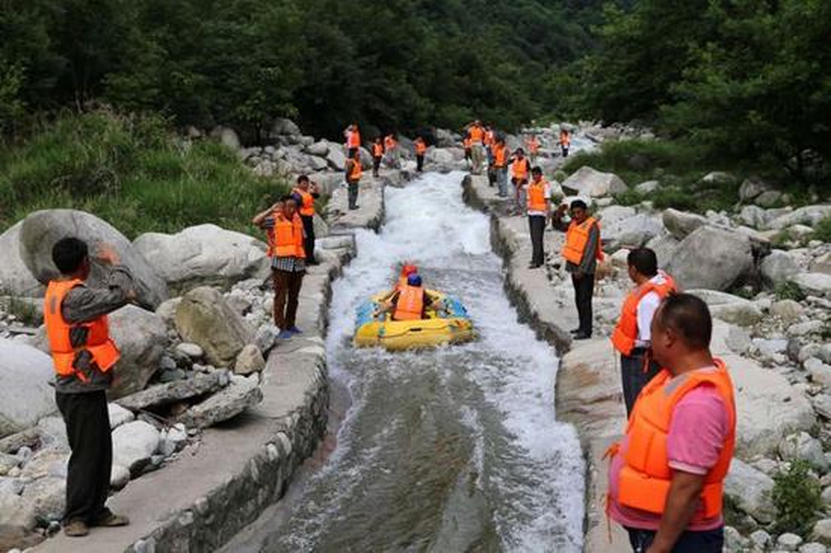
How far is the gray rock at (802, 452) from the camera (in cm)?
560.2
